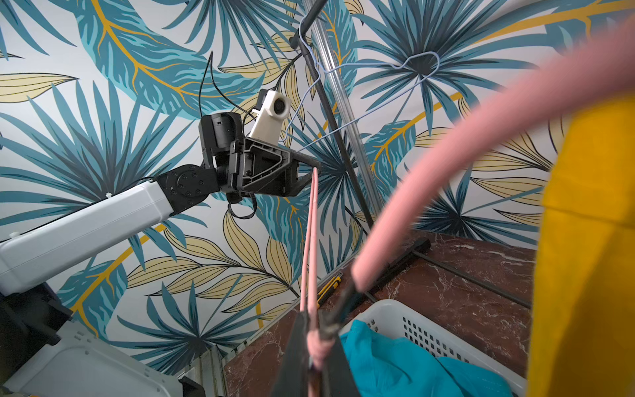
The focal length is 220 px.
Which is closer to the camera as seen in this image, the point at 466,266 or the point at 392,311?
the point at 392,311

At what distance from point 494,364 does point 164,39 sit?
35.19 inches

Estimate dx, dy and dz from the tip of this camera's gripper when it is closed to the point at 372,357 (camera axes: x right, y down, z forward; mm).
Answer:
(87, 168, 226)

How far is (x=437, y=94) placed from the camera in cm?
58.7

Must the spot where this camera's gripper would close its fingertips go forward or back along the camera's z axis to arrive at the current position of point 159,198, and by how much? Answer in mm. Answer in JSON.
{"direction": "forward", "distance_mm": 213}

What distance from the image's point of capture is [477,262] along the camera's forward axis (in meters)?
0.559

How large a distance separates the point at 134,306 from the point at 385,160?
0.865 metres

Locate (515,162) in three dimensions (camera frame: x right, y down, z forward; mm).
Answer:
(467, -69, 509)

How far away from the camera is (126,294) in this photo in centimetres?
56.8

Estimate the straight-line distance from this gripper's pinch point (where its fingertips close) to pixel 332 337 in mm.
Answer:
24

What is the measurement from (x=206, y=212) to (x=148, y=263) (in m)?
0.184

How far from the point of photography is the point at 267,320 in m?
0.745

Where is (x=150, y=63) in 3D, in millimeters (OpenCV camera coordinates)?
(-413, -317, 571)

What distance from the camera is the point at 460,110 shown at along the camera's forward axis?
1.831 ft

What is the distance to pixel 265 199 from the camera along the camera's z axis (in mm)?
727

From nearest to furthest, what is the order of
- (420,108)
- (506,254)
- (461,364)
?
(461,364) < (506,254) < (420,108)

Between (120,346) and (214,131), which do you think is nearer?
(214,131)

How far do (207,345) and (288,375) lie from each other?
0.767m

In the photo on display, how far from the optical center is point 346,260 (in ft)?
2.711

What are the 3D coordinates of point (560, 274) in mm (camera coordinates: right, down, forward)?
(85, 25, 76)

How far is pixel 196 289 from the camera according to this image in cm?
64.3

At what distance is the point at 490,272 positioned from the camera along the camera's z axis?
1.697 feet

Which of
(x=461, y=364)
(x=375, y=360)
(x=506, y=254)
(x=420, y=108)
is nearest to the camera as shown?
(x=461, y=364)

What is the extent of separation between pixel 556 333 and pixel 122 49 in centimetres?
81.3

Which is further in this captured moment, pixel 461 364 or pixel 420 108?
pixel 420 108

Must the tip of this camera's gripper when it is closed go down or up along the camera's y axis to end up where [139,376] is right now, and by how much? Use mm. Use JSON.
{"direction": "down", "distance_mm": 185}

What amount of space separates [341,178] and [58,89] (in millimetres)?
791
